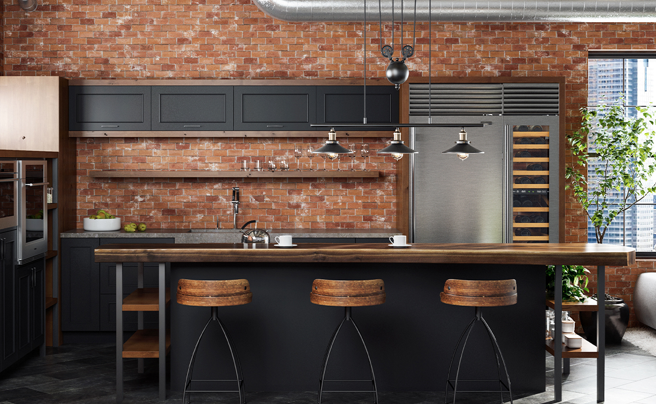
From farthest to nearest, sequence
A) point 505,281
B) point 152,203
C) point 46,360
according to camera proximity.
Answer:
point 152,203
point 46,360
point 505,281

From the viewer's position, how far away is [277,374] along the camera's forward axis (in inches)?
184

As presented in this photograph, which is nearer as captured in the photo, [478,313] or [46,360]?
[478,313]

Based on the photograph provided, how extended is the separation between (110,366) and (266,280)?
5.83 ft

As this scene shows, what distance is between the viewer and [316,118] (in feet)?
21.9

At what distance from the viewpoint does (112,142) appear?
6.94 meters

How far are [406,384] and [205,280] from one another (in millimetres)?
1673

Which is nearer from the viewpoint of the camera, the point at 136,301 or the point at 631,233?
the point at 136,301

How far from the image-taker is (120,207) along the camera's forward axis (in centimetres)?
699

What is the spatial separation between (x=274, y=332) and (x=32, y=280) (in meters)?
2.29

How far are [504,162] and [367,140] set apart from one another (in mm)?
1508

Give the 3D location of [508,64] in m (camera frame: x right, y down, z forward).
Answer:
(1.98, -1.50, 7.03)

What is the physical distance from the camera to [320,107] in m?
6.65

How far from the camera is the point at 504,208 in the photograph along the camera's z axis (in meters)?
6.45

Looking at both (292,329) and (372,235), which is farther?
(372,235)

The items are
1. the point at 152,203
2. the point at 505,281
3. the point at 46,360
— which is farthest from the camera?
the point at 152,203

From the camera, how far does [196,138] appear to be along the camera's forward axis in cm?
698

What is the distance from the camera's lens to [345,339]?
466cm

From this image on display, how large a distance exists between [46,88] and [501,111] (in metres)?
4.55

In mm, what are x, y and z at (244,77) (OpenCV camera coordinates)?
(-917, -1362, 6950)

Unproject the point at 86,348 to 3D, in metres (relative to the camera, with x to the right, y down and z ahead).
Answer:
(-2.30, 1.39, 6.00)

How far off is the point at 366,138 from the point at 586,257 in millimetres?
3215

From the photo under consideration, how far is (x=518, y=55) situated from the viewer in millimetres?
7033
